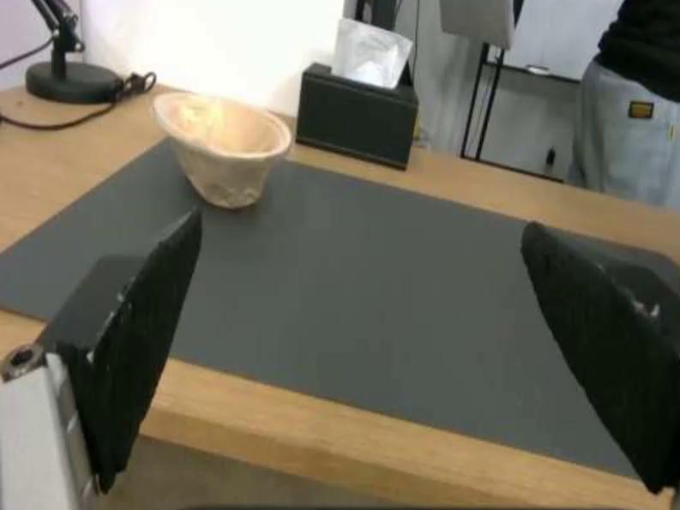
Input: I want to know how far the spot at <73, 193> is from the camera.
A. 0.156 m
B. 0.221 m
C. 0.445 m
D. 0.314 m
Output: C. 0.445 m
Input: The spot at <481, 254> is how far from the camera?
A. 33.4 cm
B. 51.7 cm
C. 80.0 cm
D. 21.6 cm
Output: B. 51.7 cm
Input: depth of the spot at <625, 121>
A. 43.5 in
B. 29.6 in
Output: A. 43.5 in
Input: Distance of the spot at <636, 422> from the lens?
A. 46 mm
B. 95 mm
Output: B. 95 mm
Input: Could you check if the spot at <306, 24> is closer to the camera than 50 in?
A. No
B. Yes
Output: B. Yes
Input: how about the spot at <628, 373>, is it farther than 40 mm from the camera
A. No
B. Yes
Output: B. Yes
